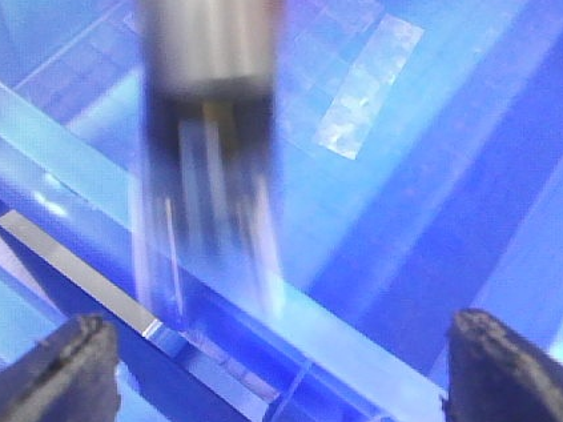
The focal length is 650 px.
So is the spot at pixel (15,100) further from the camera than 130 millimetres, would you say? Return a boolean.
true
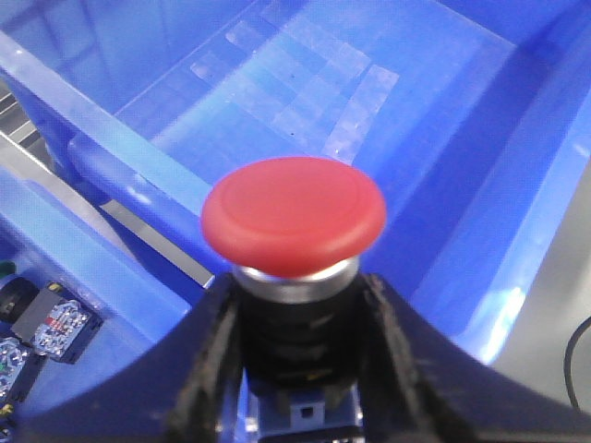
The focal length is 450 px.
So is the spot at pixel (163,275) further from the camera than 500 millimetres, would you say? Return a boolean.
false
